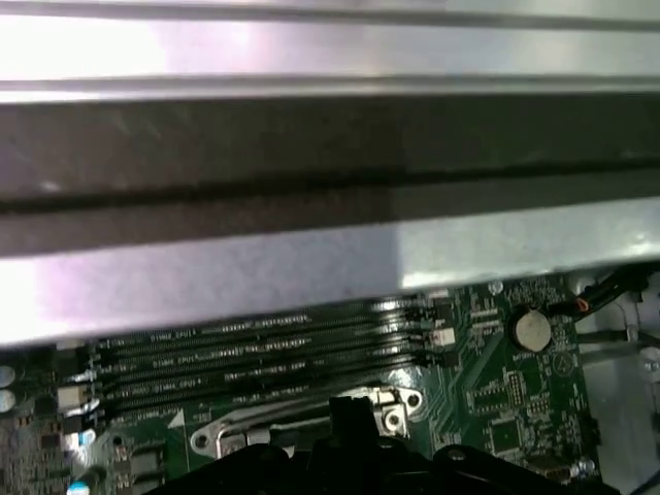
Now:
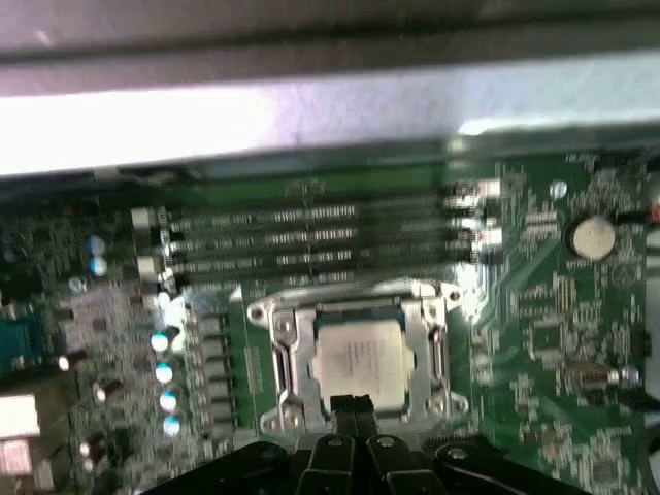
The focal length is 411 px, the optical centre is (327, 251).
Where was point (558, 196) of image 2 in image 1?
[496, 292]
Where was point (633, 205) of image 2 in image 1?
[559, 297]
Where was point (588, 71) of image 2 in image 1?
[609, 214]
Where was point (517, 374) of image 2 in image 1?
hidden
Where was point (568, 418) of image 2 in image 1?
out of view
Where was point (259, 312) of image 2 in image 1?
[204, 440]
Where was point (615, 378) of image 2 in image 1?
[575, 472]
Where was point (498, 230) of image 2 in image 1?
[447, 330]
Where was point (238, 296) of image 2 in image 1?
[180, 423]
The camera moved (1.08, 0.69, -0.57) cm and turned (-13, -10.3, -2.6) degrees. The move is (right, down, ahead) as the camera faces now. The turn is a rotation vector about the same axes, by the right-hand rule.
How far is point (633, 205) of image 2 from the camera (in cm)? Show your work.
Same point in image 1: (559, 297)
Lens distortion: small
Without the rotation = (559, 297) rotated by (13, 10.3, 2.6) degrees = (667, 217)
Disparity in x = 667 - 633 = 34 px
Pixels from centre = 667 - 327 = 340 px
Depth = (focal length * move right - pixels from centre * move ahead) / disparity = (411 * 1.08 - 340 * (-0.57)) / 34 = (443.88 - (-193.8)) / 34 = 637.68 / 34 = 18.8 cm
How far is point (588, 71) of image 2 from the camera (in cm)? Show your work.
Same point in image 1: (609, 214)
Lens distortion: small
Without the rotation = (609, 214) rotated by (13, 10.3, 2.6) degrees = (758, 119)
Disparity in x = 758 - 588 = 170 px
Pixels from centre = 758 - 327 = 431 px
Depth = (focal length * move right - pixels from centre * move ahead) / disparity = (411 * 1.08 - 431 * (-0.57)) / 170 = (443.88 - (-245.67)) / 170 = 689.55 / 170 = 4.1 cm
